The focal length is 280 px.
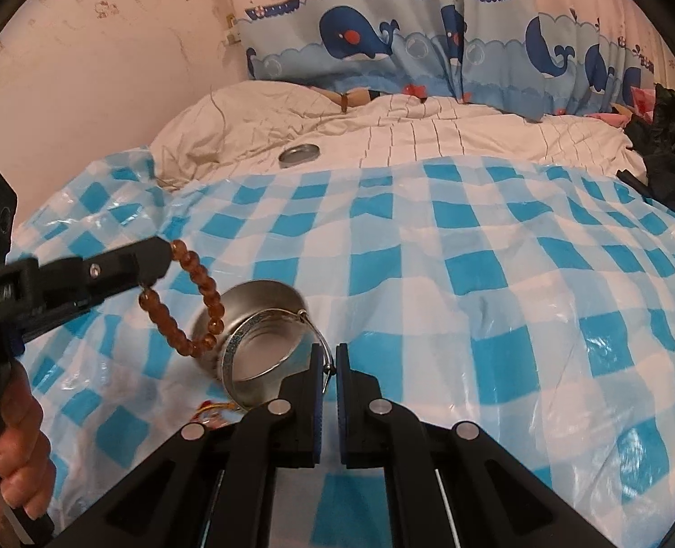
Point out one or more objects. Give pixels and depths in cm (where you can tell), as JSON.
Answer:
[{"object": "round silver tin", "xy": [256, 308]}, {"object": "pillow", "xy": [238, 114], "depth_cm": 74.4}, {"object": "round tin lid", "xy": [299, 155], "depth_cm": 61.2}, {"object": "white duvet", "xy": [464, 132], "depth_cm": 53.4}, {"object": "bracelet", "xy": [180, 317]}, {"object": "silver bangle", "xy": [238, 349]}]

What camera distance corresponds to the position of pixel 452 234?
30.5cm

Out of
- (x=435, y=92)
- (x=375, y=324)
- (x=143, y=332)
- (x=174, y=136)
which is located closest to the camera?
(x=375, y=324)

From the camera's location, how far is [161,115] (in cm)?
78.8

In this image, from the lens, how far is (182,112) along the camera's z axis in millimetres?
728

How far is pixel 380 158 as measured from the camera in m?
0.532

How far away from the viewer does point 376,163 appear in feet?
1.673

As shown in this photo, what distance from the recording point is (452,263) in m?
0.268

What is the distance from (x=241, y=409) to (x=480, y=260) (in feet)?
0.853

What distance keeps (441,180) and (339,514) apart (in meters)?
0.422

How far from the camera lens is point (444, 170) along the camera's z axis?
1.327 ft

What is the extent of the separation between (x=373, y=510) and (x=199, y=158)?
0.822 meters

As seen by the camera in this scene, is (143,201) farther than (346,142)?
No

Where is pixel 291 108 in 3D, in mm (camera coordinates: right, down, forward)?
(-154, -572, 826)

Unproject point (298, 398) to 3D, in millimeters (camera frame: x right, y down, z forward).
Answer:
(-13, 41, 85)

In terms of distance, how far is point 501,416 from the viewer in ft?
0.492

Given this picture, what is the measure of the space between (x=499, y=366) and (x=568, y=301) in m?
0.091

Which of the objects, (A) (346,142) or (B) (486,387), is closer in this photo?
(B) (486,387)
